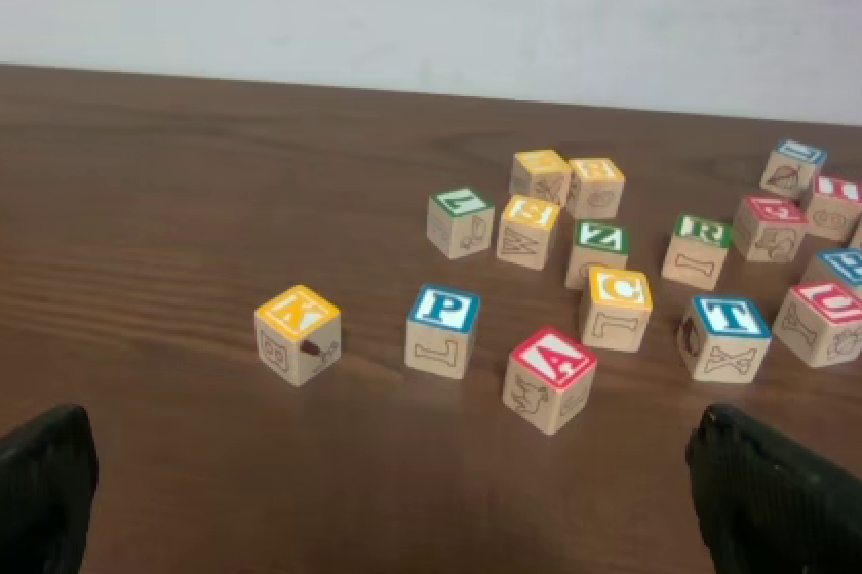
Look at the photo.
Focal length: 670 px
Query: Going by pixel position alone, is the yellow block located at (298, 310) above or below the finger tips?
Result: above
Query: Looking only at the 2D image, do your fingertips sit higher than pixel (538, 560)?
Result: yes
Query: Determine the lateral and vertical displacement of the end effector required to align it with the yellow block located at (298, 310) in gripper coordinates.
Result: 4.2 cm left; 11.1 cm down
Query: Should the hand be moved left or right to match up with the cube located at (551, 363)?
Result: right
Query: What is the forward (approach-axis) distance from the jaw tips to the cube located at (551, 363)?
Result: 16.2 cm
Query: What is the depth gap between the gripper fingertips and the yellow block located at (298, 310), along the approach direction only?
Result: 19.2 cm
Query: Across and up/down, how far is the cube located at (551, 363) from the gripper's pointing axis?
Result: 7.2 cm right; 11.8 cm down
